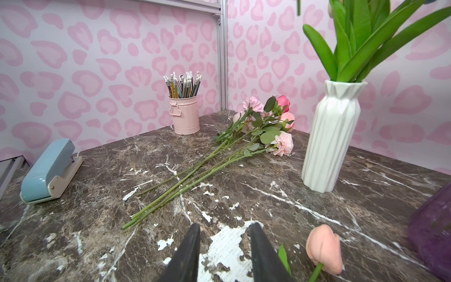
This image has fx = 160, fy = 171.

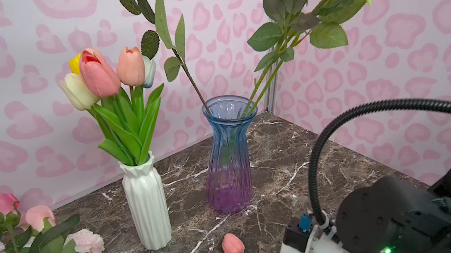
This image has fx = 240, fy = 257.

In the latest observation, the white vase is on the left.
